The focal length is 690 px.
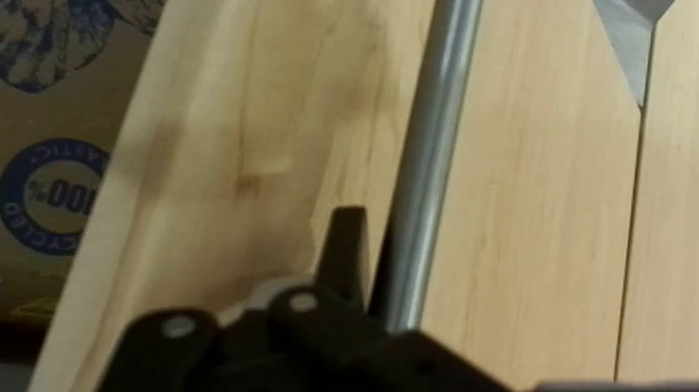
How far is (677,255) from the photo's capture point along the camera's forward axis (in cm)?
48.0

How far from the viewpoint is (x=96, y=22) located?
0.959 feet

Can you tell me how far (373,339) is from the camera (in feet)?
0.336

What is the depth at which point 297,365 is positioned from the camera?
0.114m

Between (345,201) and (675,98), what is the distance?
0.408 m

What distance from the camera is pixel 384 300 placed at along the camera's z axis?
0.143m

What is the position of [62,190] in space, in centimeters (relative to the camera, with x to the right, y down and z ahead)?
(-10.7, -0.3, 27.8)

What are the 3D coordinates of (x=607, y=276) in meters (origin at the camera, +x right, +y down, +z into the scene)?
(0.160, 0.050, 0.417)

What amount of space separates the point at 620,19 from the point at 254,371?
0.430 metres

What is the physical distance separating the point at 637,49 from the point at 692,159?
0.331 feet

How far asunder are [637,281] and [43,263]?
0.354 m

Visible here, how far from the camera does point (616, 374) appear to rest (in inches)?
16.88

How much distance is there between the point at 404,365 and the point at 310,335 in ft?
0.067

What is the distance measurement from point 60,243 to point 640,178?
0.362 metres

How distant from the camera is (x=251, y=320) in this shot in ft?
0.399

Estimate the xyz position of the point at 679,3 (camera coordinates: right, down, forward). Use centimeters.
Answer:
(26.0, -15.3, 51.7)

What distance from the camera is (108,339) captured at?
0.139 meters

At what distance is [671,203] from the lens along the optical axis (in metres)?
0.482
